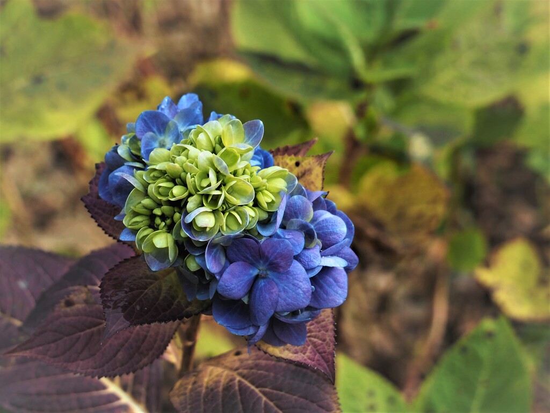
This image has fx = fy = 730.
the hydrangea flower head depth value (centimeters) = 26
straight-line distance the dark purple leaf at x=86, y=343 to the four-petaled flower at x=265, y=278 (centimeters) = 9
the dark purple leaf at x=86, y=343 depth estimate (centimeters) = 31
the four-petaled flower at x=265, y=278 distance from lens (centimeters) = 27
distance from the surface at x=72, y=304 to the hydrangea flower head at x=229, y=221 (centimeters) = 9
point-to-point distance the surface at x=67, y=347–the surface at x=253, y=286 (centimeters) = 9
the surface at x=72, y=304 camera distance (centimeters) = 31
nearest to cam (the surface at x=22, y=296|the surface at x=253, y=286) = surface at x=253, y=286
